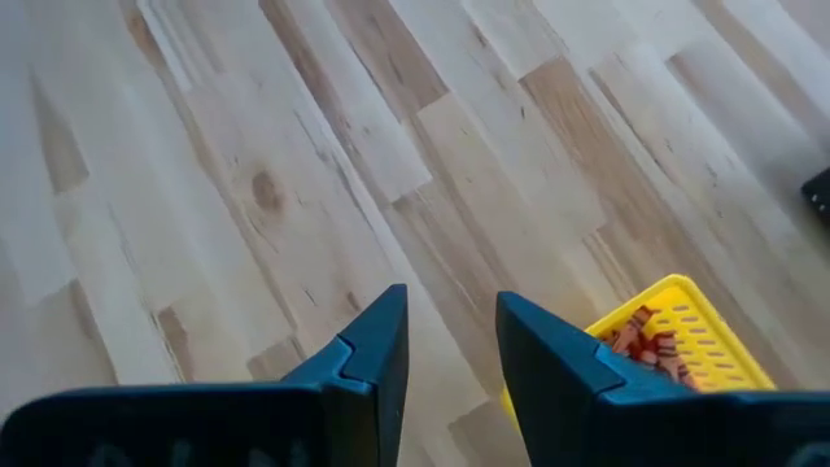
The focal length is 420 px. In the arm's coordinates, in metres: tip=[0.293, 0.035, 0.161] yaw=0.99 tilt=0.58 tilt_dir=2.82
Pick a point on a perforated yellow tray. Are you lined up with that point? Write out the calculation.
Perforated yellow tray: pixel (662, 340)
Going straight down, the gripper lands at: (482, 312)
Gap right in the picture ≈ 0.103 m
Gap up in the picture ≈ -0.016 m
Picture right, in the arm's axes = (cos(yaw), sin(yaw)) = (cos(0.99), sin(0.99)) = (0.549, 0.836)
Picture up, in the arm's axes = (-sin(yaw), cos(yaw)) = (-0.836, 0.549)
Move = gap right * picture right + gap up * picture up = 0.103 * (0.549, 0.836) + (-0.016) * (-0.836, 0.549) = (0.070, 0.077) m
New position = tip + move = (0.293, 0.035) + (0.070, 0.077) = (0.363, 0.112) m
Distance to move = sqrt(0.070^2 + 0.077^2) = 0.104 m
Lined up (within 0.02 m)? 0.104 >= 0.02, so no
